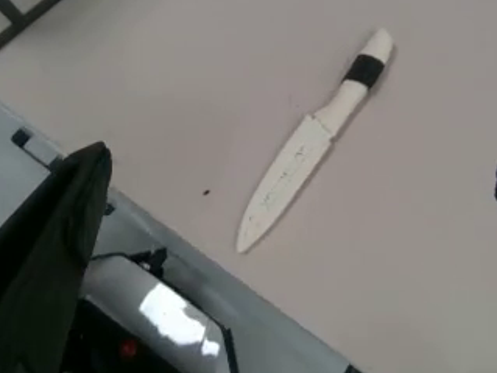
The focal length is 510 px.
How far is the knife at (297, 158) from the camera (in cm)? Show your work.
Actual size ≈ 19.4 cm
Endpoints: (236, 244), (387, 34)
Apparent size = √((387 - 236)² + (244 - 34)²) = 259 px
Distance = focal length × actual size / apparent size = 510 × 19.4 / 259 = 38.2 cm
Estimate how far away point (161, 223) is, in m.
0.36
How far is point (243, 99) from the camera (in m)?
0.39
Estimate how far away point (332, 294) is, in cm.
34.2
